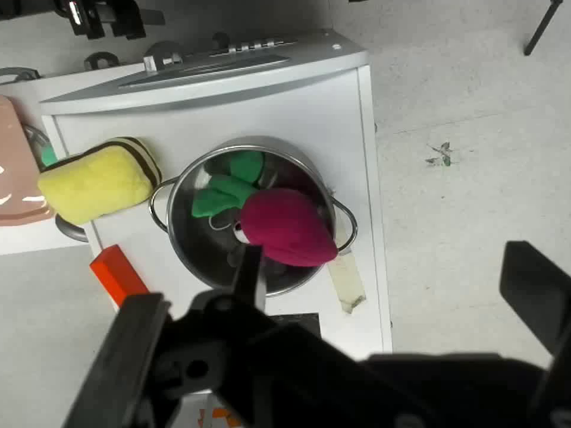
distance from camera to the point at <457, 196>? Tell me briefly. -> Estimated at 1177 millimetres.
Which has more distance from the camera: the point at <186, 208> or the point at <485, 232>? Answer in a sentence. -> The point at <485, 232> is the farther one.
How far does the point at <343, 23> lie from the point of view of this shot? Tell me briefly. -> Looks like 1026 millimetres.
